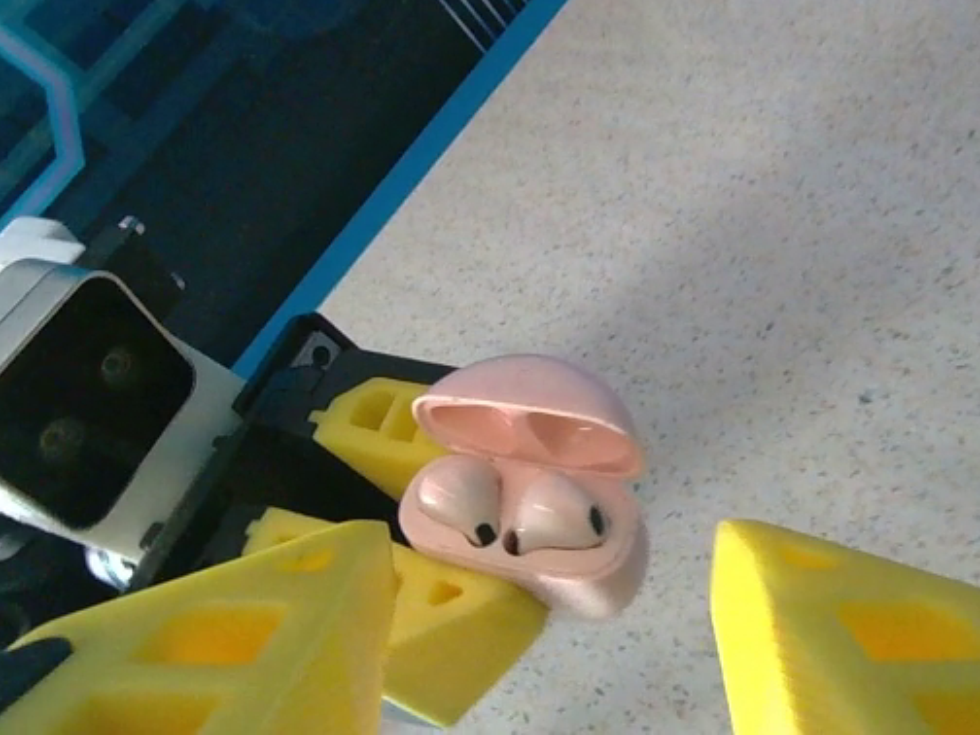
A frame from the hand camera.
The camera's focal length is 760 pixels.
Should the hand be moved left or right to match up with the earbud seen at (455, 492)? left
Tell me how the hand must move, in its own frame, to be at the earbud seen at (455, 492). 1.7 centimetres to the left, 2.7 centimetres down, 4.1 centimetres forward
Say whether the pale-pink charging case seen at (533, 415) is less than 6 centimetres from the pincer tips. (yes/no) yes
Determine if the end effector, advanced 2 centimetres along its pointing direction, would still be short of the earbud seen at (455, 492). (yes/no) yes
